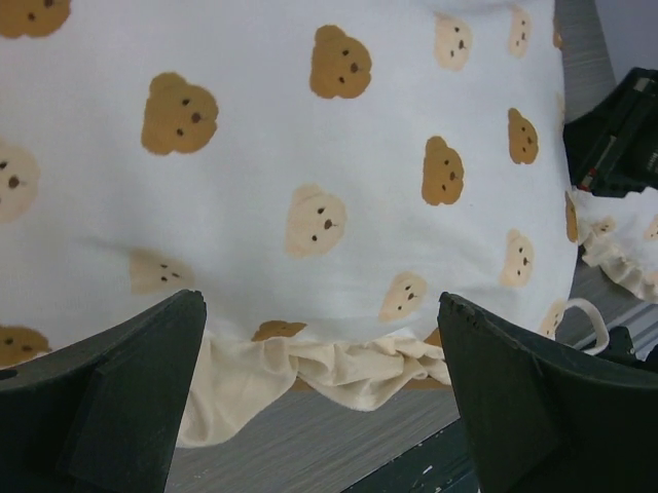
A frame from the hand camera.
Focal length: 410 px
<question>From the camera, how far is the spot at pixel 192,243? Use centimetres. Return JSON.</question>
<answer>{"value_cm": 20.0}</answer>
<question>Estimate how far from the lens the spot at pixel 628,30 is. Use centimetres. Return JSON.</question>
<answer>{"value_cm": 62.9}</answer>
<question>Between the spot at pixel 192,243 and the spot at pixel 438,270, how far is it? Use centimetres. Return JSON.</question>
<answer>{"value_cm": 14.5}</answer>
<question>Quick check: how far is the spot at pixel 524,104 from the spot at pixel 628,30? Use centimetres. Return JSON.</question>
<answer>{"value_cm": 54.5}</answer>
<question>How distant is the spot at pixel 594,291 from the spot at pixel 98,14? Use centimetres. Return JSON.</question>
<answer>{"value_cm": 64.8}</answer>
